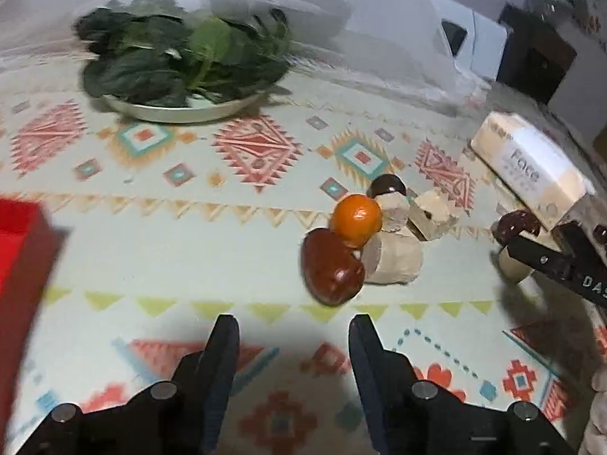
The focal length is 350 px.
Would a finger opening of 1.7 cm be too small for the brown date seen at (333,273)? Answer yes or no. Yes.
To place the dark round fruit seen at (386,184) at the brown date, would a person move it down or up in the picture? down
